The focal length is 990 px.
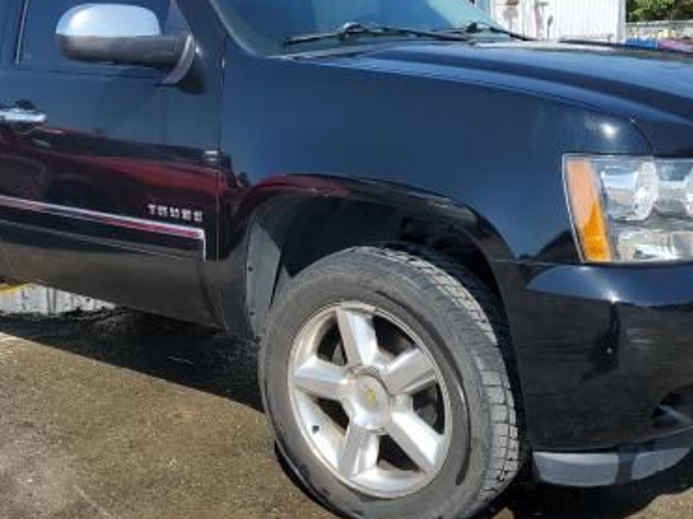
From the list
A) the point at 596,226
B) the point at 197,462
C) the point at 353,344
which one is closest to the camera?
the point at 596,226

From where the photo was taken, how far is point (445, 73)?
9.12 ft

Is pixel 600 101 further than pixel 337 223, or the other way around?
pixel 337 223

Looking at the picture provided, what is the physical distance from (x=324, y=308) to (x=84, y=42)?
1.14m

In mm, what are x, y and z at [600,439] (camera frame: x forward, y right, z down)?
(2584, 653, 463)

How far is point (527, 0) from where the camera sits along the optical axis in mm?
20397

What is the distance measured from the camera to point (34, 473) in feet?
11.4

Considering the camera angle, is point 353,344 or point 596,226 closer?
point 596,226

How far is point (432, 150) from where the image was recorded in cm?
265

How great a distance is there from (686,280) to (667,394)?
29 cm

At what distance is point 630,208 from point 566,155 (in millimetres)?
202

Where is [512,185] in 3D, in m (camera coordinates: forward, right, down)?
(2.54, 0.43, -0.19)

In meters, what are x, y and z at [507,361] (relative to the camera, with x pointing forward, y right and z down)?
(2.67, 0.43, 0.27)

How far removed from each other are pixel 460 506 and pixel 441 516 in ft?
0.24

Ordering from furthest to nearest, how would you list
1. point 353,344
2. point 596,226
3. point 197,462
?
point 197,462 → point 353,344 → point 596,226

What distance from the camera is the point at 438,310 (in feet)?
8.79

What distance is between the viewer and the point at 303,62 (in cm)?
300

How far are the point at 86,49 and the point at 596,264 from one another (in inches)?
67.2

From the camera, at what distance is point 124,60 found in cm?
317

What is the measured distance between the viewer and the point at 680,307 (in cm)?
242

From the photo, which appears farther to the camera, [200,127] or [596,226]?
[200,127]

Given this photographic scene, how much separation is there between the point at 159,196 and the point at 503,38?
1.50m

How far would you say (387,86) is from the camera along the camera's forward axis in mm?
2789
